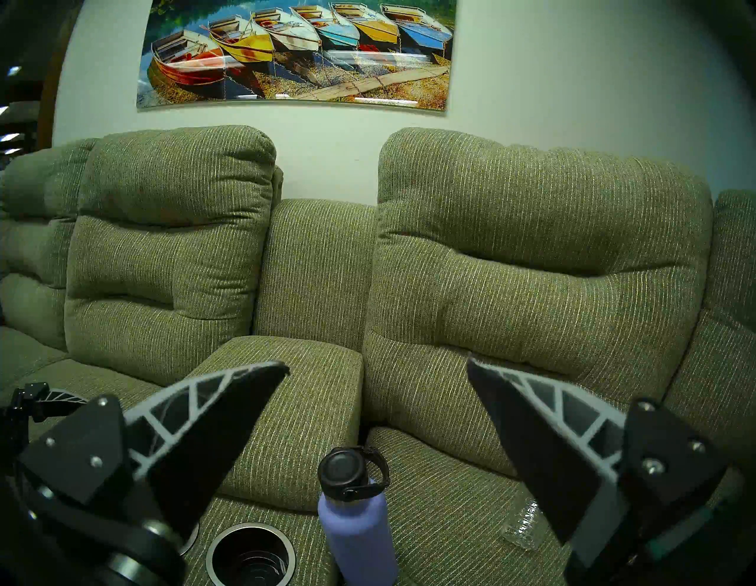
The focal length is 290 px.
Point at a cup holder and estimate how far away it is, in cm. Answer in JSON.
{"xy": [250, 554], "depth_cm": 30.9}
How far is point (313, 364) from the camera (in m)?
0.550
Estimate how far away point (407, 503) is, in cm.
43.6
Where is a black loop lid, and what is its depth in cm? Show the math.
Position in the image: (342, 470)
Edges: (350, 447), (356, 499)
Size in the image = √((356 − 350)² + (499 − 447)²) = 52 px
Actual size ≈ 4.8 cm
Distance = focal length × actual size ÷ size in the image = 290 × 4.8 ÷ 52 = 26.8 cm
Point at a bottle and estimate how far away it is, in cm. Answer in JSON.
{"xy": [353, 509], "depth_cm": 25.2}
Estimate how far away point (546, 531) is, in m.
0.366
